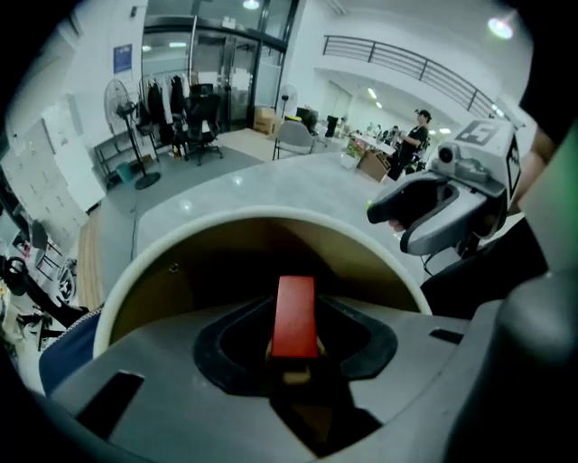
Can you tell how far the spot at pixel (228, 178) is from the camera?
That's 402 mm.
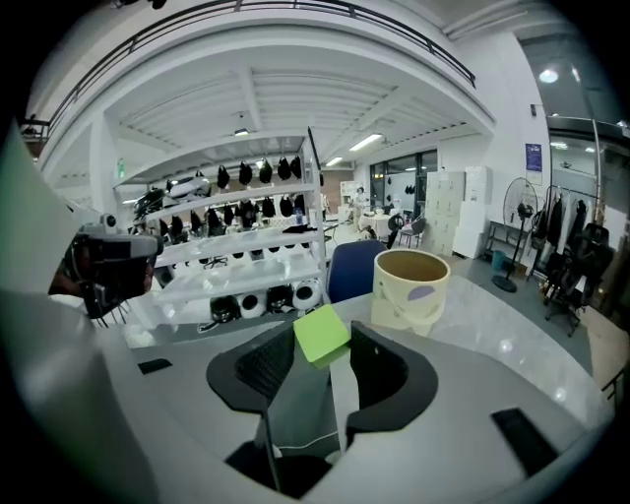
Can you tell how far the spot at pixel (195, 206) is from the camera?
That's 913 mm.
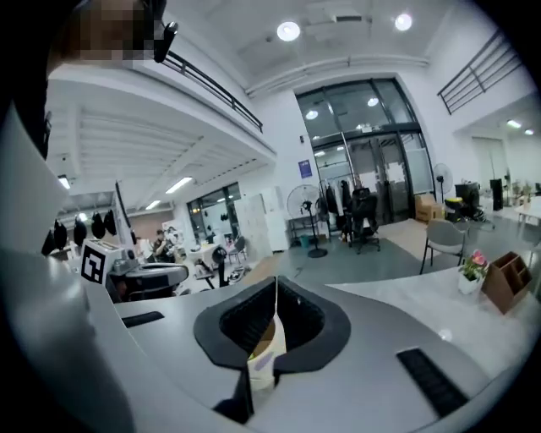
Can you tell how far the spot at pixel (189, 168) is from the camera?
That's 2812 mm.
